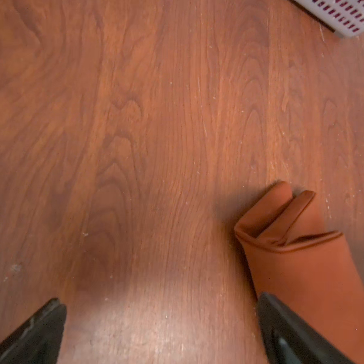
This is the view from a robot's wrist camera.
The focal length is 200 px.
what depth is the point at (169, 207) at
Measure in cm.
~17 cm
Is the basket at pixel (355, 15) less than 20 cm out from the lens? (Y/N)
N
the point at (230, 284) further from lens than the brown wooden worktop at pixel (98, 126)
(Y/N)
Y
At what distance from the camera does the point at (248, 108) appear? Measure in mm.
~231 mm
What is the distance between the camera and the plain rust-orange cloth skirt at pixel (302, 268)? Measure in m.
~0.16 m
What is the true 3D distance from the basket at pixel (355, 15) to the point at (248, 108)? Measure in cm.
~22 cm
